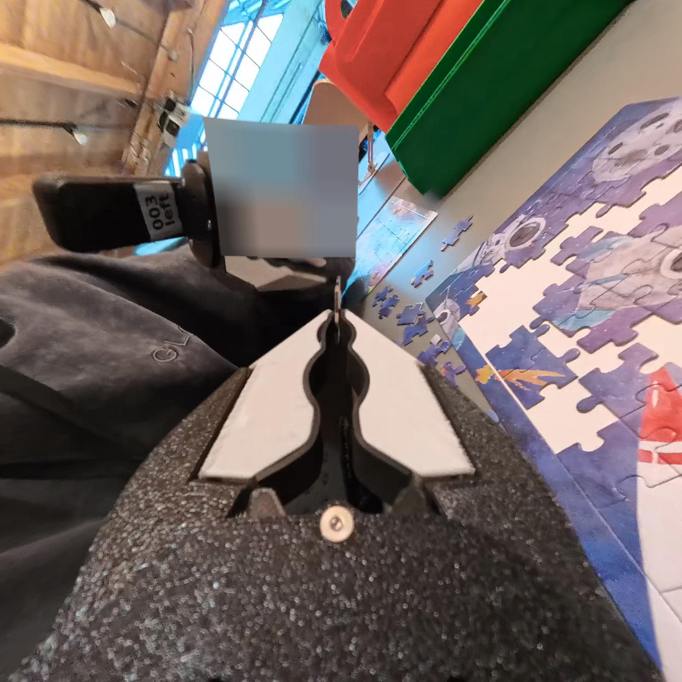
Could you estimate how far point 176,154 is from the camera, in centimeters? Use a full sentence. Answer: Relative to the camera, point 176,154 sits at a depth of 463.6 cm.
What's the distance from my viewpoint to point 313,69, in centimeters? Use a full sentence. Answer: Point 313,69 has a depth from the camera of 464.6 cm.
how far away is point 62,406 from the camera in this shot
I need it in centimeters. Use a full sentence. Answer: Measured from the camera, point 62,406 is 23.9 cm away.
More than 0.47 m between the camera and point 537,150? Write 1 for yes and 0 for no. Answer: 0
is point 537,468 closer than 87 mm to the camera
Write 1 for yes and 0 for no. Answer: 0
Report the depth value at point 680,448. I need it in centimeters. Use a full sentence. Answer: The camera is separated from point 680,448 by 11.2 cm.
